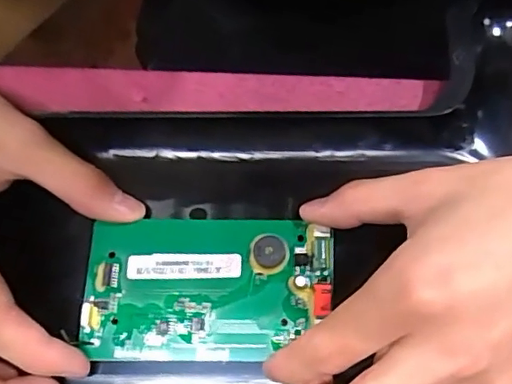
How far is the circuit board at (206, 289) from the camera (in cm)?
23.1
